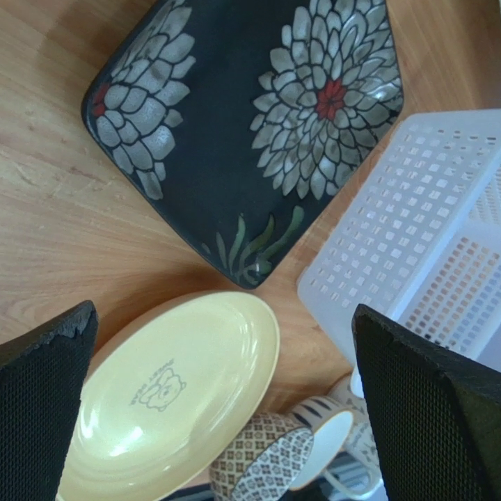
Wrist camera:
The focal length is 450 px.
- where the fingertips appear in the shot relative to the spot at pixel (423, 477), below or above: Above
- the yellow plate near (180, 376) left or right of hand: Left
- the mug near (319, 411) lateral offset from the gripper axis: Right by 103 millimetres
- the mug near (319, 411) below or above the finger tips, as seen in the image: Below
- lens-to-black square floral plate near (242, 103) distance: 259 millimetres
